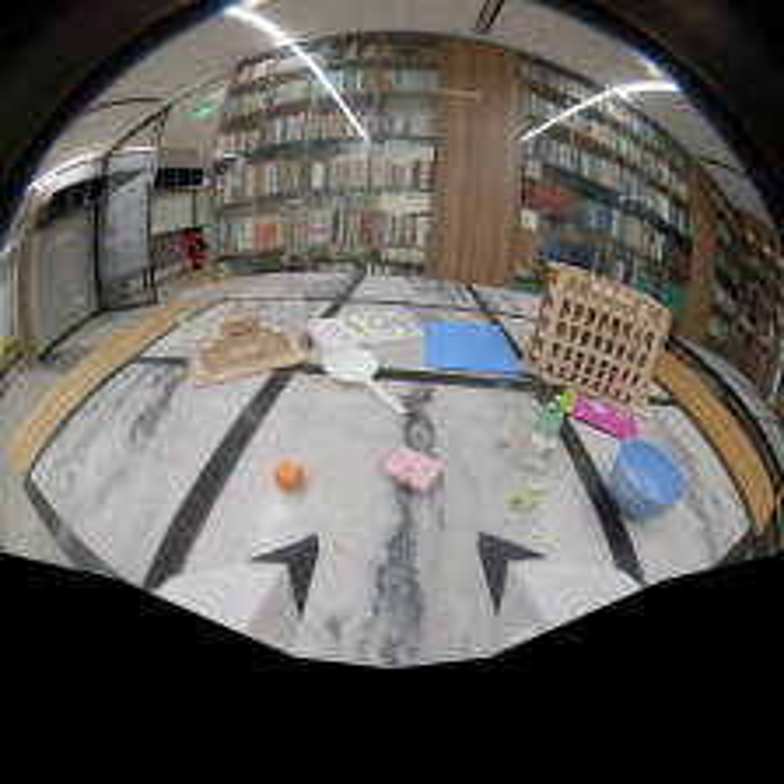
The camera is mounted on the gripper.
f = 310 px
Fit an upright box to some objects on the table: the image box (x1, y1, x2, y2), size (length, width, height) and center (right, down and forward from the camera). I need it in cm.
- orange cube: [273, 462, 304, 494], [3.3, 2.4, 3.0], [-13.0, 11.2, 36.2] cm
- pink cassette: [385, 448, 441, 494], [6.4, 4.7, 2.2], [2.9, 10.8, 39.4] cm

